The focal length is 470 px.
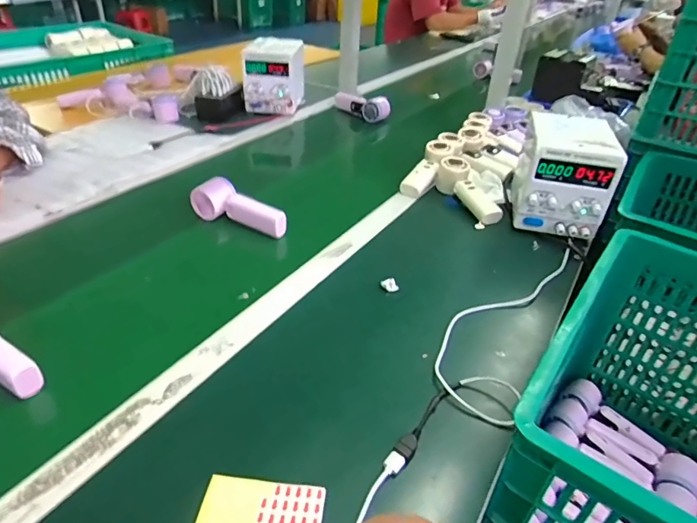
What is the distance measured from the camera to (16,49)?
162.0 centimetres

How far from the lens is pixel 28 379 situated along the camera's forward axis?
0.460m

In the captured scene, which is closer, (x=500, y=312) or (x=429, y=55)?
(x=500, y=312)

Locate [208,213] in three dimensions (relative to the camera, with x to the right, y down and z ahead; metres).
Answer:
(-0.229, -0.078, 0.763)

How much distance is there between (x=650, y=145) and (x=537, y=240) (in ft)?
1.663

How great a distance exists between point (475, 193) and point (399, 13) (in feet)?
6.679

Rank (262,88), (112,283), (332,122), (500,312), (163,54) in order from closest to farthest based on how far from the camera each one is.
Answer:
1. (500,312)
2. (112,283)
3. (262,88)
4. (332,122)
5. (163,54)

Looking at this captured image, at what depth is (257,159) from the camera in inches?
50.31

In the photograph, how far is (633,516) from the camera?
37.7 centimetres

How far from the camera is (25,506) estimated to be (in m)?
0.380

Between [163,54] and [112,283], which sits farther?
[163,54]

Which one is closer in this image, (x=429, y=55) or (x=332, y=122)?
(x=332, y=122)

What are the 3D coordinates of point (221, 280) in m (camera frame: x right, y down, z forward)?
(-0.210, 0.031, 0.767)

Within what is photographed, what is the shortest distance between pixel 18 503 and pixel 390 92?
2418 millimetres

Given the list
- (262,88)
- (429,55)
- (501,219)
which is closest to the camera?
(501,219)

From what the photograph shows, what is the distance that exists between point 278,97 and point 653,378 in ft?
3.253

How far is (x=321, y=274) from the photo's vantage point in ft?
2.177

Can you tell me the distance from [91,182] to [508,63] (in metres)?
0.934

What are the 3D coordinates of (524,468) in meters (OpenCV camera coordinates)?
(0.163, 0.191, 0.430)

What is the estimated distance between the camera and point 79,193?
2.646 ft

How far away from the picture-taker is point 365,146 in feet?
4.541

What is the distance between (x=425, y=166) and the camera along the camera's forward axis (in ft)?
2.949

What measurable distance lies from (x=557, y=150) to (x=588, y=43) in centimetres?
192.8
